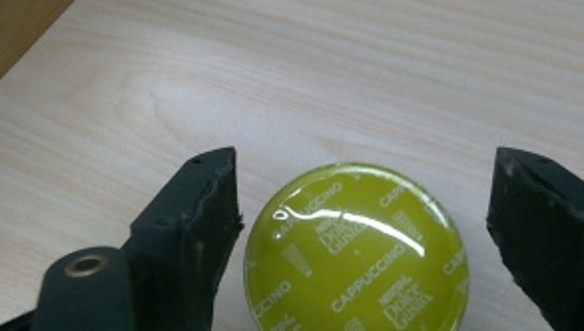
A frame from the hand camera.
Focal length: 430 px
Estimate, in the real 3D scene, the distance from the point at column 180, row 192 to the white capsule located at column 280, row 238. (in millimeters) I can't spot any white capsule.
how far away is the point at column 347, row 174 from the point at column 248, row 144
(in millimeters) 63 mm
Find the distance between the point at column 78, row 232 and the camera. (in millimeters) 148 mm
